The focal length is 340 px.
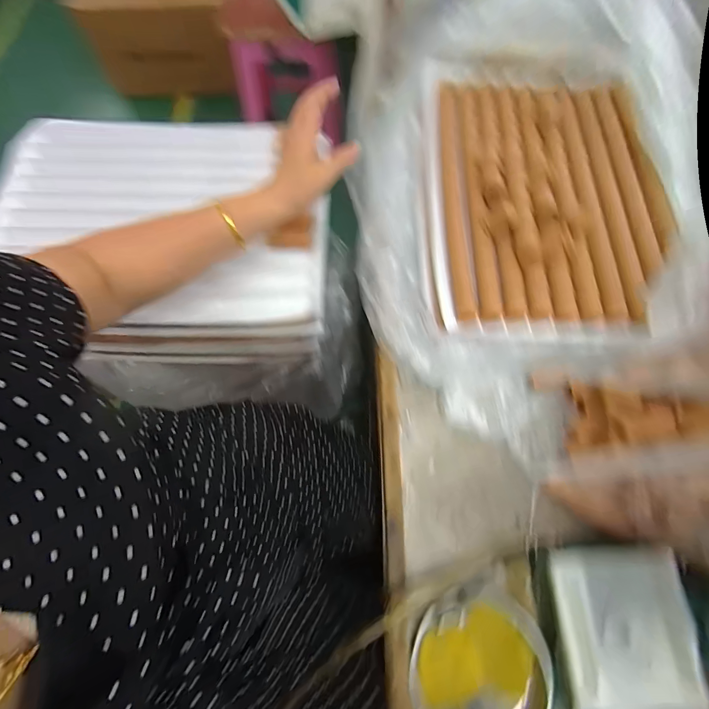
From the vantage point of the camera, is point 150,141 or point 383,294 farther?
point 150,141

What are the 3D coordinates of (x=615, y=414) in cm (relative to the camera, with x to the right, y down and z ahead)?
(29.2, 6.7, 37.9)

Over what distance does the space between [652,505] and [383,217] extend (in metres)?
0.446

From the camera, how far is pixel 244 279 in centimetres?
43.9

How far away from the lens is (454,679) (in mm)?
329

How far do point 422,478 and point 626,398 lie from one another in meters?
0.243

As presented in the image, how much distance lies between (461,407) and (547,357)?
0.116m

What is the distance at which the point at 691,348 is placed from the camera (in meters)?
0.354

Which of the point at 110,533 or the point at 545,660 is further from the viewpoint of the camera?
the point at 545,660

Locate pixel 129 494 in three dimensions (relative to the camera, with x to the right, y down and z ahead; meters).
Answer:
(-0.124, 0.077, 0.186)

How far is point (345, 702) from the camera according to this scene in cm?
39.8

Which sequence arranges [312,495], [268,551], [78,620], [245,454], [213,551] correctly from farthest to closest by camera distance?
[312,495]
[245,454]
[268,551]
[213,551]
[78,620]

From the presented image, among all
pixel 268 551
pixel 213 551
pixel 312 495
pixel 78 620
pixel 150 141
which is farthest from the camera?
pixel 150 141

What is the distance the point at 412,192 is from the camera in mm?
462

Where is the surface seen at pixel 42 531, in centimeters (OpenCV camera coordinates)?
(-15.6, 8.9, 16.9)

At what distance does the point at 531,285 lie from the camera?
1.323 ft

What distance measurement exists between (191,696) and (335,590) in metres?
0.271

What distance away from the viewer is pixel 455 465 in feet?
1.309

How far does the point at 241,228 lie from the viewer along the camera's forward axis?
38.4 cm

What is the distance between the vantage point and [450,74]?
538 mm

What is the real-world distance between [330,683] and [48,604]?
0.381 metres

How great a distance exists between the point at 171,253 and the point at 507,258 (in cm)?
38.4

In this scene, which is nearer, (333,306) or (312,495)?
(312,495)
